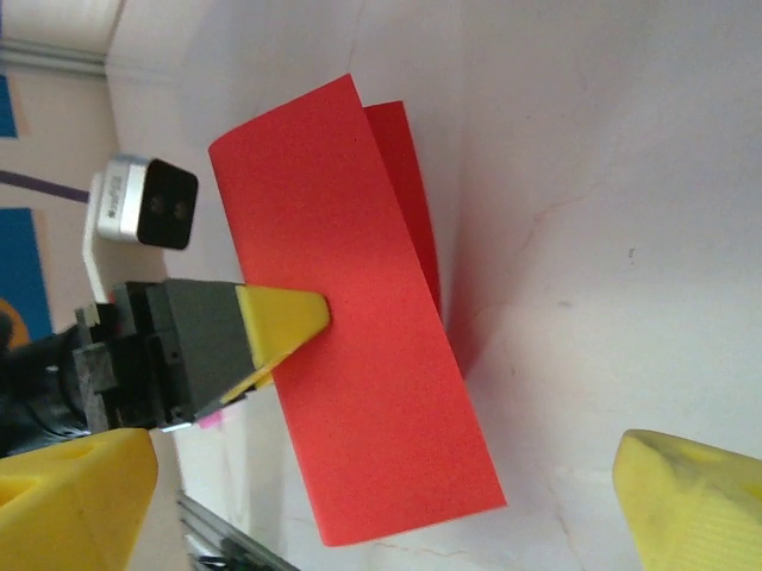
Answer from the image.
Going 40 mm along the direction the fingers point: short of the red paper sheet seen at (389, 446) still? Write 1 for yes and 0 for no.
1

How far sideways must you move the gripper to be aligned with the red paper sheet seen at (389, 446)? Roughly is fine.
right 3 mm

